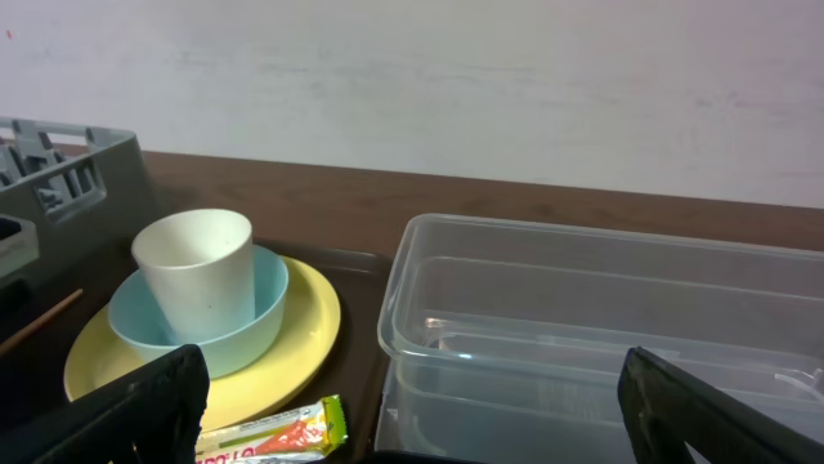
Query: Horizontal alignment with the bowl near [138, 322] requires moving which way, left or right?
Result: left
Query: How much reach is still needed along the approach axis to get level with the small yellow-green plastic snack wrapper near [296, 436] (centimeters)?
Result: 9.7
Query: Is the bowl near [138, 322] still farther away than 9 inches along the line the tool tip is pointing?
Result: No.
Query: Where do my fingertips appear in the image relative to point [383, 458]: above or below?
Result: Above.
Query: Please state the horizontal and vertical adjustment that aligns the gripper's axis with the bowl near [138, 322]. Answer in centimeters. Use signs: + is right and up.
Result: (-18.8, -10.6)
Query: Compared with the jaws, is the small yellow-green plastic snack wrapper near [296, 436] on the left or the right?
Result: left
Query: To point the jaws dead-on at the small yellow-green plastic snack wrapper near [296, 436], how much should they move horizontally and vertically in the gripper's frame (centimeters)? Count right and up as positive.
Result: (-6.5, -13.7)
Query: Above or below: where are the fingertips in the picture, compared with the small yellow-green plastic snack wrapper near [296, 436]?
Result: Above.
